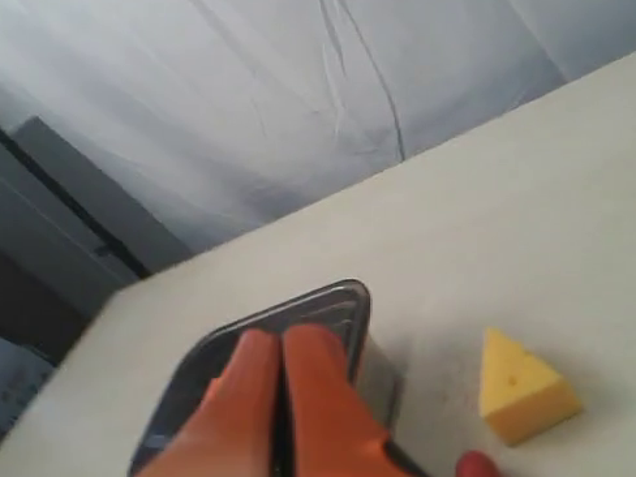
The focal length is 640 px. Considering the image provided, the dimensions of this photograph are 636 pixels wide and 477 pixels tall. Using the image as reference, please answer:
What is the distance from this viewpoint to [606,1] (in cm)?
64.6

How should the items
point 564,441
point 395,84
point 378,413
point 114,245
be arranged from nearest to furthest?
point 564,441 < point 378,413 < point 395,84 < point 114,245

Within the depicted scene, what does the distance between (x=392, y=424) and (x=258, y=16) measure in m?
0.52

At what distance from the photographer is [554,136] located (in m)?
0.60

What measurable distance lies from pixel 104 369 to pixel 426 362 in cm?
58.7

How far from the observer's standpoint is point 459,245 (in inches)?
22.66

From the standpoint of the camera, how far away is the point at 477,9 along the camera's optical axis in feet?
2.26

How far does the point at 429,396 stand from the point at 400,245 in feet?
0.66

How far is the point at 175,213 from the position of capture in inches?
45.06

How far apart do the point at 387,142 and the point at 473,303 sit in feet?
1.28

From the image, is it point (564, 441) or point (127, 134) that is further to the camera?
point (127, 134)

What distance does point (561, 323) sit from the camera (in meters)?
0.44

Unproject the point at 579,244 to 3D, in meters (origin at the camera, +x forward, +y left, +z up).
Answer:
(0.481, -0.189, -0.004)

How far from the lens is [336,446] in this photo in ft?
0.26

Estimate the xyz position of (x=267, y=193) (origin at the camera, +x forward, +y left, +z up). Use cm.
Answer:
(101.6, 8.0, 7.2)

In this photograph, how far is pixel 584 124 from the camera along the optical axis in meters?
0.58

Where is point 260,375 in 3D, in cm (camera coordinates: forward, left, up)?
(9.6, 0.9, -2.0)

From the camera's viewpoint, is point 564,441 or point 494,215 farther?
point 494,215

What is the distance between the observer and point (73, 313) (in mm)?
2213

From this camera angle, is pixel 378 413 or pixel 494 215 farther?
pixel 494 215

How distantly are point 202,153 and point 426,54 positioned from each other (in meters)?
0.41

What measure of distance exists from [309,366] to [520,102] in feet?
2.35

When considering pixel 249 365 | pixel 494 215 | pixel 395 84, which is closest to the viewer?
pixel 249 365
